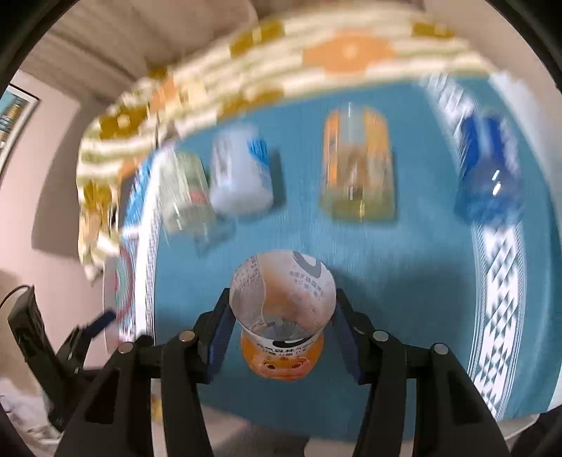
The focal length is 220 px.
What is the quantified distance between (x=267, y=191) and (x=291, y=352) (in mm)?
141

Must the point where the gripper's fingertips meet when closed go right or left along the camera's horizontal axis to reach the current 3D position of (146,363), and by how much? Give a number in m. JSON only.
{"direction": "left", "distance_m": 0.054}

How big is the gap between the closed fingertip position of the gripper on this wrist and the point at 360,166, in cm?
10.3

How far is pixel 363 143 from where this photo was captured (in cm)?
13.9

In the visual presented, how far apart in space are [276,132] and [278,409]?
0.32 metres

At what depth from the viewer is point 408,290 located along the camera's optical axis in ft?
0.52

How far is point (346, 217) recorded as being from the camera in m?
0.19

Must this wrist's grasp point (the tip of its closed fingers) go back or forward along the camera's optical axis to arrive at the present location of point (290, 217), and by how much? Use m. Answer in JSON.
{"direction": "forward", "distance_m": 0.084}

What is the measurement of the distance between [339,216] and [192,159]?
7.17 inches

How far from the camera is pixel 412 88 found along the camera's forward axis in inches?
7.19

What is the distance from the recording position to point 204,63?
2.324ft

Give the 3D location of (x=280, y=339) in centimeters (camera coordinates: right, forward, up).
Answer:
(-0.1, 9.1, -4.5)

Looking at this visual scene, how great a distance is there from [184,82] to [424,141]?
41.57 inches

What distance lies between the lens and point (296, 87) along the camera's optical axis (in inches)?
19.15

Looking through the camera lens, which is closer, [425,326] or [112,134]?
[425,326]

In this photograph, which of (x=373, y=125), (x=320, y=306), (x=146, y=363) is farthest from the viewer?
(x=373, y=125)

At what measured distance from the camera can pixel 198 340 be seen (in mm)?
75

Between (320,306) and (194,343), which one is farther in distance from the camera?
(320,306)

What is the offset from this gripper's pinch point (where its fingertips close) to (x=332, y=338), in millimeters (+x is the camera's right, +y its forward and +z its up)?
(44, 45, -50)

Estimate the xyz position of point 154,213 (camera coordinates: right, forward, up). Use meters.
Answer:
(-0.211, 0.311, 0.043)

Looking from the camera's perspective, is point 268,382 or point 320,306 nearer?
point 320,306

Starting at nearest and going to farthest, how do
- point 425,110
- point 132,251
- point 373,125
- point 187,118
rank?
point 373,125
point 425,110
point 132,251
point 187,118

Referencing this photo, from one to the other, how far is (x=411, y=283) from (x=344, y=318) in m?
0.10

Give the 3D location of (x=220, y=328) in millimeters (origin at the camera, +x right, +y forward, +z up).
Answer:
(-26, 85, -38)

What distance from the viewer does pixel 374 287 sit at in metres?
0.17

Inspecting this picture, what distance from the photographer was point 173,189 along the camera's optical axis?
8.14 inches

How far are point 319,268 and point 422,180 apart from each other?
14.4 cm
